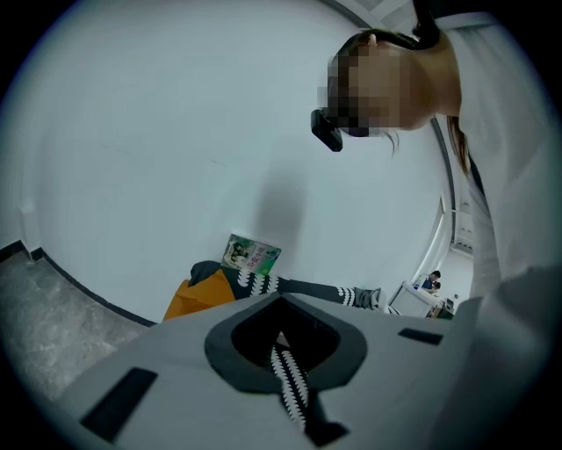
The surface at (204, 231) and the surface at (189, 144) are 0.31 m apart.
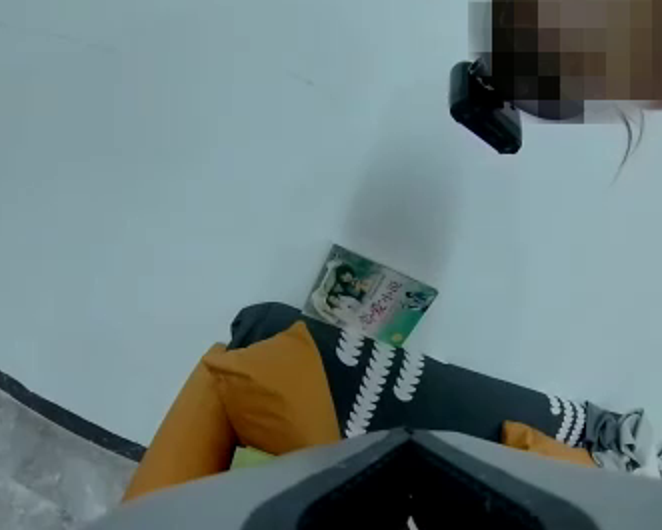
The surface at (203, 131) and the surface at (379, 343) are 0.46 m apart.
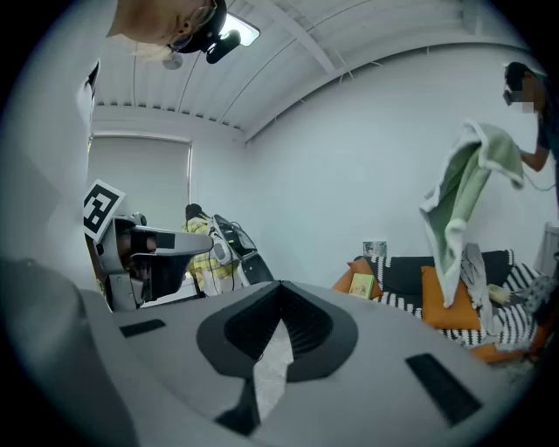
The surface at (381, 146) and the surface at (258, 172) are 1.91 m apart.
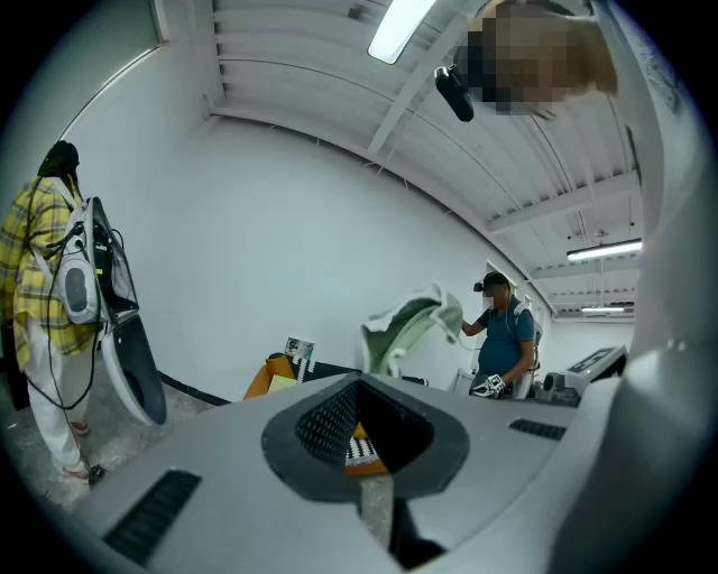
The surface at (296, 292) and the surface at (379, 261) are 0.83 m apart.
